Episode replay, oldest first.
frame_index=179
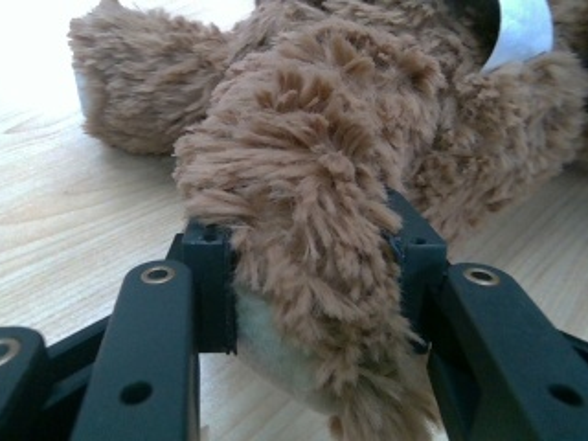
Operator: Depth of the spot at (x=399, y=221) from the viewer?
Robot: 88 millimeters
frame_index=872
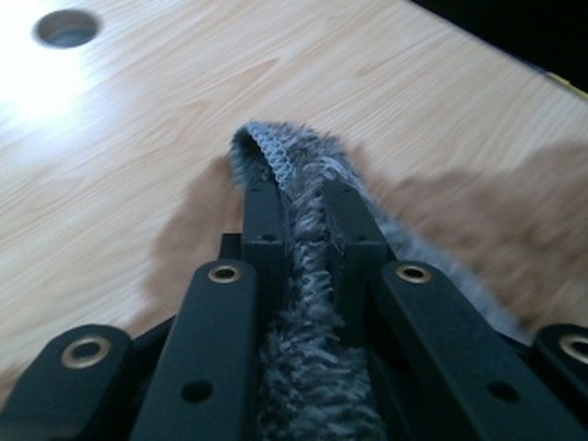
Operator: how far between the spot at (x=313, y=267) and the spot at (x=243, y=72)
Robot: 244 millimeters
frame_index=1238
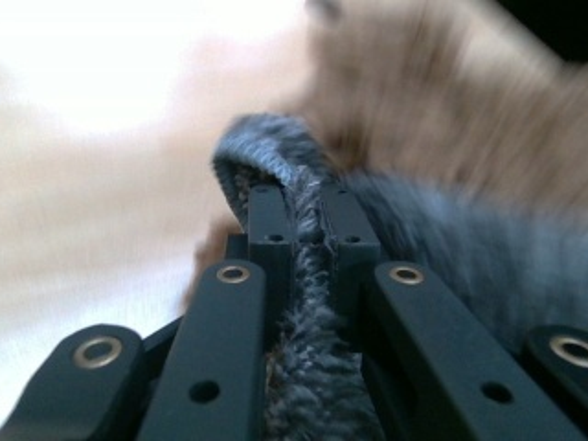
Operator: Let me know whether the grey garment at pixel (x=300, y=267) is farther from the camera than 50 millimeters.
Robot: yes
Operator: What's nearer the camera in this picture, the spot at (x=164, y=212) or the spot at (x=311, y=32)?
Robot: the spot at (x=164, y=212)
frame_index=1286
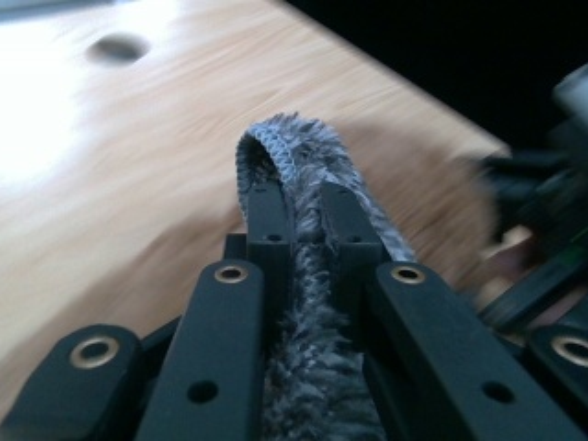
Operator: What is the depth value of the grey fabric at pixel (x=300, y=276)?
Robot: 98 millimeters
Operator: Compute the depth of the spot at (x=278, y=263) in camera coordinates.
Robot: 89 millimeters
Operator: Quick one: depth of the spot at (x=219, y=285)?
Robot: 74 millimeters
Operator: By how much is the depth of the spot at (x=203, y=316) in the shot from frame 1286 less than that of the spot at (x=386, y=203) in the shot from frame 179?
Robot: 25 millimeters
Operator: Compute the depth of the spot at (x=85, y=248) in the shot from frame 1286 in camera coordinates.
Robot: 248 millimeters
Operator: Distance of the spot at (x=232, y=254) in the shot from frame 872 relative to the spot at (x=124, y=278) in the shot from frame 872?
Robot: 134 millimeters
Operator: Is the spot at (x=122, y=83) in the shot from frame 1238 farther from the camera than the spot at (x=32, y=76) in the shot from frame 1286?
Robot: no
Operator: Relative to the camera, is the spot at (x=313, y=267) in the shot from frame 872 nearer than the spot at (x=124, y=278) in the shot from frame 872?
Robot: yes
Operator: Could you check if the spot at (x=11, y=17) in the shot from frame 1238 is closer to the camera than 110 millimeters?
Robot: no
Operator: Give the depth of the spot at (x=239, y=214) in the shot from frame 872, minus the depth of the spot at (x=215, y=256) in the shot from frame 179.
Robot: 151 millimeters
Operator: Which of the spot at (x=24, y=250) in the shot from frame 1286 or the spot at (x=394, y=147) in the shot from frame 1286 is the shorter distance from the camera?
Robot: the spot at (x=24, y=250) in the shot from frame 1286
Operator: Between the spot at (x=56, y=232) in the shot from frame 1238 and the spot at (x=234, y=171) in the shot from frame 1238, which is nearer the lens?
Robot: the spot at (x=234, y=171) in the shot from frame 1238
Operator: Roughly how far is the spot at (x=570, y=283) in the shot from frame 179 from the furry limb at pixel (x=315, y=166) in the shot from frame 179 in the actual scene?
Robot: 183 millimeters
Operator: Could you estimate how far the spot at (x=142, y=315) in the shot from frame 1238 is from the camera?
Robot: 183 millimeters
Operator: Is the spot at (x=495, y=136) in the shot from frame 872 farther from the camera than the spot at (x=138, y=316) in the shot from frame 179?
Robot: yes
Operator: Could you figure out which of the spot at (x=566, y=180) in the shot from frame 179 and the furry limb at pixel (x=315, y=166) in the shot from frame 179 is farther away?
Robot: the spot at (x=566, y=180) in the shot from frame 179
